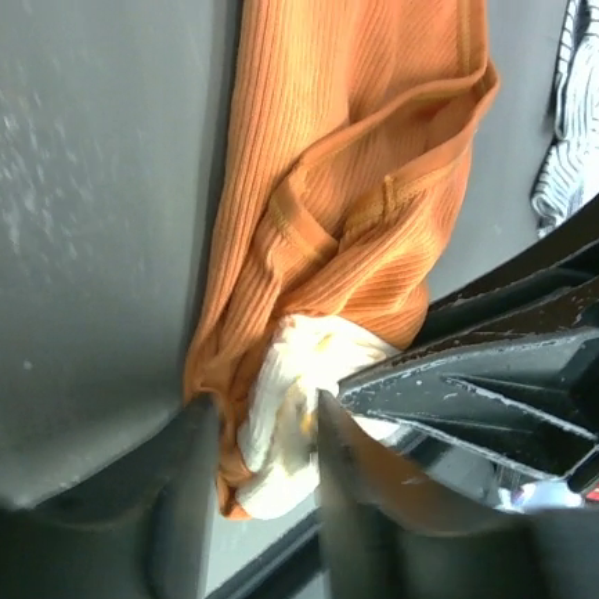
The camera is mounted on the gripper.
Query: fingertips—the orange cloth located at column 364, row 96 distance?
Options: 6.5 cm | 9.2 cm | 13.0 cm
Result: 9.2 cm
